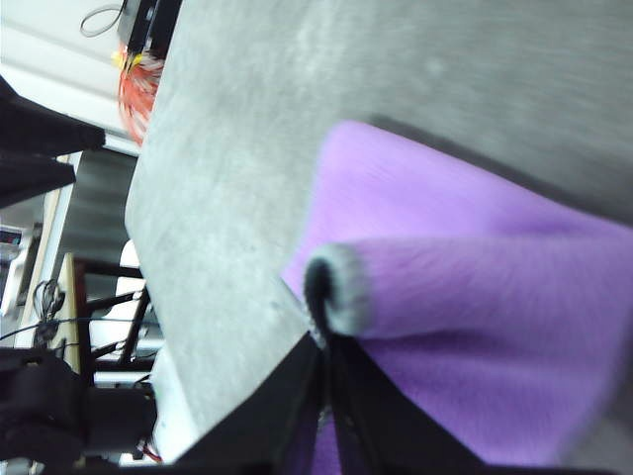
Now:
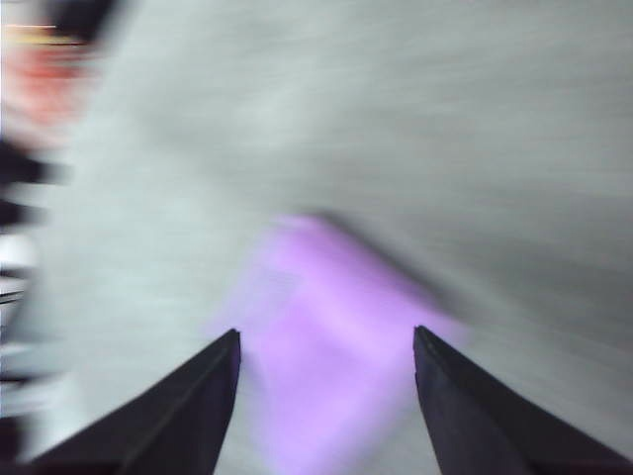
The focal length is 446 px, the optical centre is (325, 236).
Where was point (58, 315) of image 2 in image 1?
[170, 288]
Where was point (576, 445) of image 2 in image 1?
on the gripper
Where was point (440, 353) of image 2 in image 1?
on the gripper
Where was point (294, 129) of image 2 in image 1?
[367, 26]
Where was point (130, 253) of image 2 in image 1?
[220, 216]
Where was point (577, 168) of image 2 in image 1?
out of view
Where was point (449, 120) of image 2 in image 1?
out of view
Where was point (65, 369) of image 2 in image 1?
[177, 340]
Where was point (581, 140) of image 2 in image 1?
out of view
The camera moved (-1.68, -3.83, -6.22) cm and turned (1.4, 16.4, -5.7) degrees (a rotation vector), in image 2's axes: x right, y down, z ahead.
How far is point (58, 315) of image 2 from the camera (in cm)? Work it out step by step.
Match in image 1: (170, 288)
Lens distortion: small
Without the rotation = (170, 288) rotated by (-1.4, -16.4, 5.7) degrees = (-1, 283)
Parallax in x = -1 - 58 = -59 px
Pixels from centre = -1 - 325 = -326 px
Depth = (focal length * move right - pixels from centre * move ahead) / parallax = (446 * (-1.68) - (-326) * (-6.22)) / (-59) = (-749.28 - 2027.72) / (-59) = -2777 / (-59) = 47.1 cm
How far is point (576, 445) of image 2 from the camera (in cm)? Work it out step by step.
Match in image 1: it moves with the camera, so can't triangulate
Depth ~ 7.1 cm
